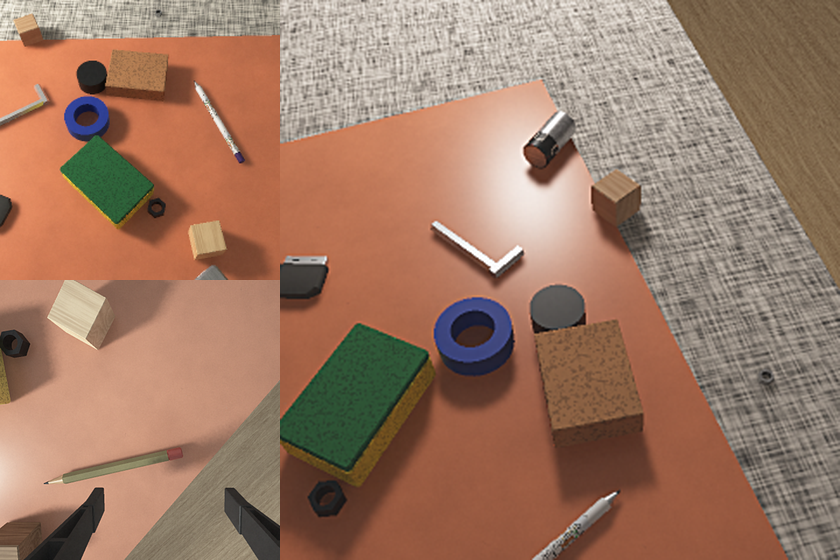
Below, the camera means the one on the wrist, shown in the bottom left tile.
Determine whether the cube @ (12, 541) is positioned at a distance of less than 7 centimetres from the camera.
Nope
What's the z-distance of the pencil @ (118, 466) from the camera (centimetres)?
17.5 centimetres
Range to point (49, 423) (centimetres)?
18.5 centimetres
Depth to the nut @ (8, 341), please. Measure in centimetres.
17.6 centimetres
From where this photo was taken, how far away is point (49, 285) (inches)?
6.8 inches
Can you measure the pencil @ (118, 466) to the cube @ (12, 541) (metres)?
0.104 metres
